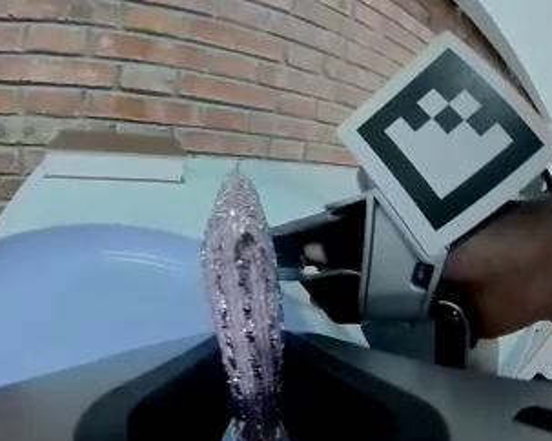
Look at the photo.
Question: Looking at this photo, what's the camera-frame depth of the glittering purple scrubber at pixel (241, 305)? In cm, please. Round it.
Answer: 7 cm

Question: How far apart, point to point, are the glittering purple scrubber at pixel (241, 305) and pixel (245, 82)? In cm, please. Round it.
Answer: 61 cm

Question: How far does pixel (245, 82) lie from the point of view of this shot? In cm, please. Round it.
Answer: 58 cm

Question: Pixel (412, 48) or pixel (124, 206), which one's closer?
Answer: Pixel (124, 206)

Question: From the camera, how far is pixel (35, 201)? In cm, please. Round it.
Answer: 26 cm

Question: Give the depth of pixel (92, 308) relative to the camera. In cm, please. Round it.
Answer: 16 cm

